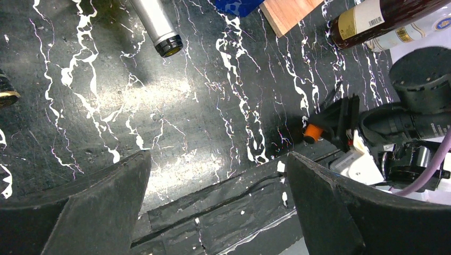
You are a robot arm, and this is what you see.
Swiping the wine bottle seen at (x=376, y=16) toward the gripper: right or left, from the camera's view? Left.
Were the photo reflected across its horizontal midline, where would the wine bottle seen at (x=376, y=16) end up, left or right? Right.
